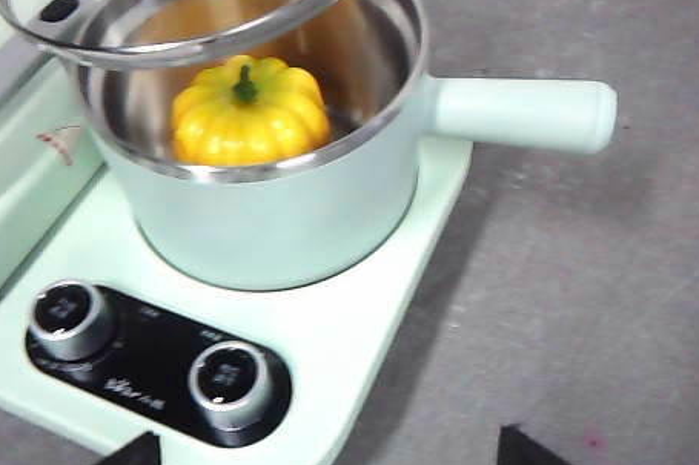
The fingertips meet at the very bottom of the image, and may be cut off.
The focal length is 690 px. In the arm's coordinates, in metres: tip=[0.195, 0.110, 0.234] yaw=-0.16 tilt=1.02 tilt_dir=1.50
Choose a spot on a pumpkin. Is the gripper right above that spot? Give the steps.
Pumpkin: at (249, 108)
Going straight down, the gripper lands: below the picture
Gap right in the picture ≈ -0.052 m
Gap up in the picture ≈ 0.221 m
Picture right, in the arm's axes = (cos(yaw), sin(yaw)) = (cos(-0.16), sin(-0.16)) = (0.987, -0.159)
Picture up, in the arm's axes = (-sin(yaw), cos(yaw)) = (0.159, 0.987)
Move = gap right × picture right + gap up × picture up = -0.052 × (0.987, -0.159) + 0.221 × (0.159, 0.987) = (-0.016, 0.226) m
Goal = tip + move = (0.195, 0.110) + (-0.016, 0.226) = (0.179, 0.336) m
Distance to move = √((-0.016)² + 0.226²) = 0.227 m
Lined up (within 0.02 m)? 0.227 ≥ 0.02, so no
